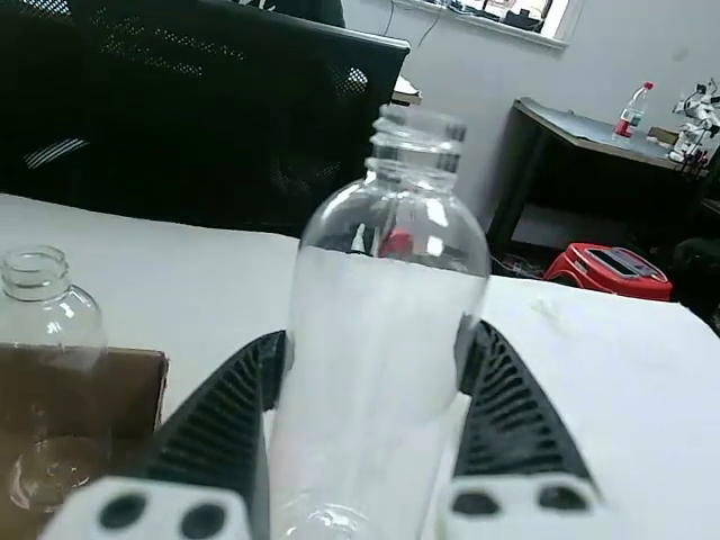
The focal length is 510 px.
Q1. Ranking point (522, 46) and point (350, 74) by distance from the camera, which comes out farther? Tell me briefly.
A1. Of point (522, 46) and point (350, 74), the more remote from the camera is point (522, 46).

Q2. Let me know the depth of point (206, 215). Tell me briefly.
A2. From the lens, point (206, 215) is about 57.3 cm away.

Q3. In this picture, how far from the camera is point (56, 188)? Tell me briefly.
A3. The distance between the lens and point (56, 188) is 53.9 cm.

